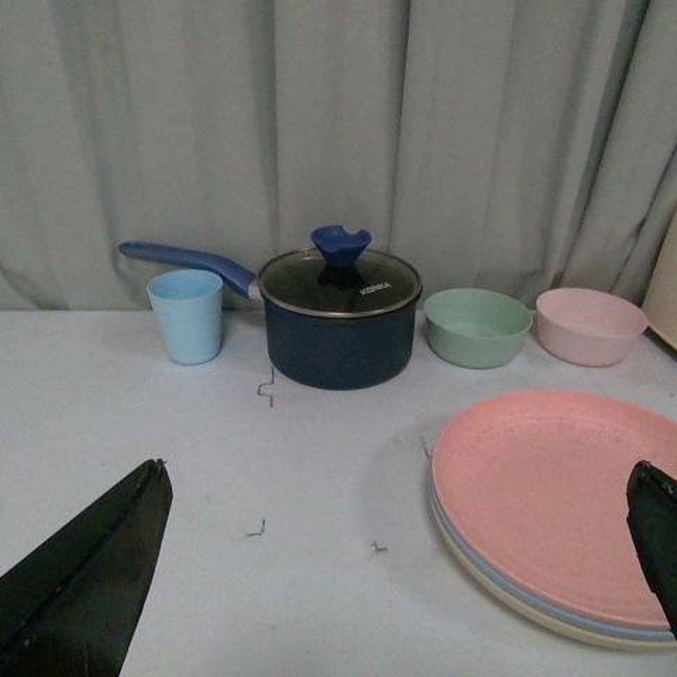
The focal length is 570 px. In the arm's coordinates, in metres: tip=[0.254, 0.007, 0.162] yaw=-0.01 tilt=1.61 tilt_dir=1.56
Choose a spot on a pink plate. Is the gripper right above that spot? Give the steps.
Pink plate: pixel (576, 499)
Going straight down, the gripper lands: below the picture
Error right in the picture ≈ 0.183 m
Error up in the picture ≈ 0.244 m
Picture right, in the arm's axes = (cos(yaw), sin(yaw)) = (cos(-0.01), sin(-0.01)) = (1.000, -0.010)
Picture up, in the arm's axes = (-sin(yaw), cos(yaw)) = (0.010, 1.000)
Move = error right × picture right + error up × picture up = 0.183 × (1.000, -0.010) + 0.244 × (0.010, 1.000) = (0.185, 0.242) m
Target = tip + move = (0.254, 0.007) + (0.185, 0.242) = (0.439, 0.249) m
Distance to move = √(0.185² + 0.242²) = 0.305 m
Lined up (within 0.02 m)? 0.305 ≥ 0.02, so no
